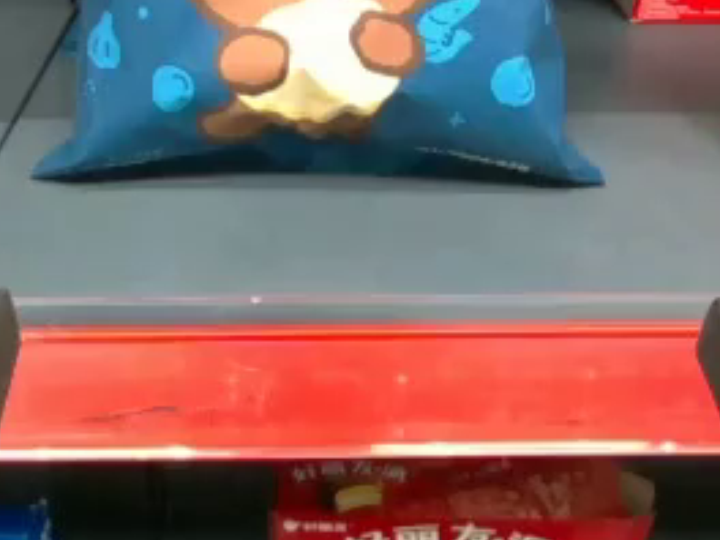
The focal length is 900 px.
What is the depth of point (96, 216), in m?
0.32
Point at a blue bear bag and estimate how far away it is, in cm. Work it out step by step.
Pixel: (320, 36)
Opposite edges: (80, 21), (552, 21)
Size in pixels = 552 - 80 = 472 px
True size ≈ 16.4 cm
Distance = focal length · true size / size in pixels = 900 · 16.4 / 472 = 31.3 cm
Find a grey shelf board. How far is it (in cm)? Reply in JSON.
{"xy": [216, 246], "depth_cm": 30.0}
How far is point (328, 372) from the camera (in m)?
0.28
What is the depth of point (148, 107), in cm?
30.7
